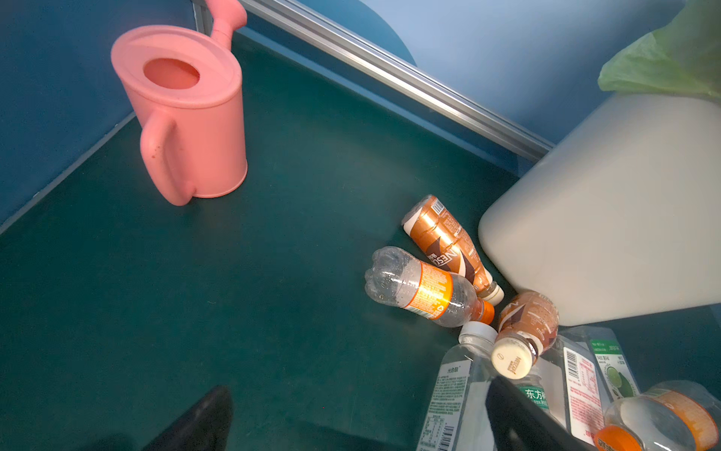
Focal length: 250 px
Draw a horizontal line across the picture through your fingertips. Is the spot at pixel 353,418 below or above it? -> In the picture, the spot at pixel 353,418 is below the fingertips.
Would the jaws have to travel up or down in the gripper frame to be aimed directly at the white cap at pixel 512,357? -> For pointing at the white cap at pixel 512,357, the required vertical shift in gripper coordinates is down.
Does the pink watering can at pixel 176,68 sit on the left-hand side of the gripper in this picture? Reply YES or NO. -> YES
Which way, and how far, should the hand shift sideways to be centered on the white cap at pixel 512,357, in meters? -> 0.146 meters right to line up with the white cap at pixel 512,357.
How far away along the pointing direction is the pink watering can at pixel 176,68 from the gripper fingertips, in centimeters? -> About 19.9 centimeters.
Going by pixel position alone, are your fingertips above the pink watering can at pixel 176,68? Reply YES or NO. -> NO.
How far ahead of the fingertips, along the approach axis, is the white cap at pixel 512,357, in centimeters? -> Close to 10.1 centimeters.
